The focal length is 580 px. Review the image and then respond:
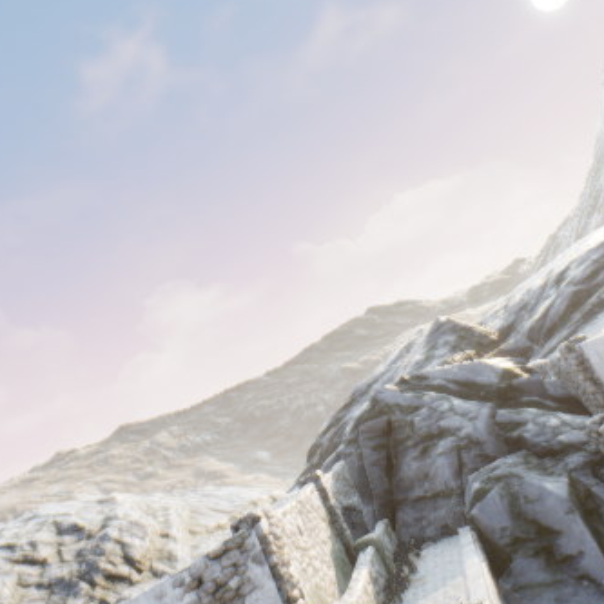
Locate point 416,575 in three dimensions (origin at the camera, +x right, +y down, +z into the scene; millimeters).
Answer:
(2832, 6787, 16896)

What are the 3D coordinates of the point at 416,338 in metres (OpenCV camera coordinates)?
(5.77, 1.54, 31.46)

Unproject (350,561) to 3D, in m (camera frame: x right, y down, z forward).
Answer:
(1.23, 6.89, 17.90)

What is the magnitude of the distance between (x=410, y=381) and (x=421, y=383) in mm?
458

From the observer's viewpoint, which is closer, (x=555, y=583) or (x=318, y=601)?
(x=318, y=601)

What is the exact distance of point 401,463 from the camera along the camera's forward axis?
21.5 m

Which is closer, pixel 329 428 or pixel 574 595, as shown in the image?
pixel 574 595

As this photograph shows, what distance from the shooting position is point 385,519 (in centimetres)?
2155

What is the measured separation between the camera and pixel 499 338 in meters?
30.9

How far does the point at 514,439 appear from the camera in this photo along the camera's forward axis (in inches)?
761

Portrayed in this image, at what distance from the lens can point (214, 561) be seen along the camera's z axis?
12.1 metres

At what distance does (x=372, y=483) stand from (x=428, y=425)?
126 inches

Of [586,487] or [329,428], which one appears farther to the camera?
[329,428]

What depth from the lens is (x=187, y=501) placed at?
2731 centimetres

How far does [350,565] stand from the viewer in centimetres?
1788

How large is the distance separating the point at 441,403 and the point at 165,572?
33.1ft

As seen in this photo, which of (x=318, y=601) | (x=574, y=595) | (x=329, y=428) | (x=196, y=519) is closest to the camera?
(x=318, y=601)

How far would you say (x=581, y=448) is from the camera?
18196mm

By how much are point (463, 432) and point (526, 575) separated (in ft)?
13.2

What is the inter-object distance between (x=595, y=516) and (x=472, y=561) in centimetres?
428

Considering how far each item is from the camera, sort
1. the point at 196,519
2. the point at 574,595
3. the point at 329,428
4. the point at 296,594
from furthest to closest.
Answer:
the point at 329,428
the point at 196,519
the point at 574,595
the point at 296,594

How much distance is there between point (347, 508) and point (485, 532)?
4170 mm

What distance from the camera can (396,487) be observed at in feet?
71.1
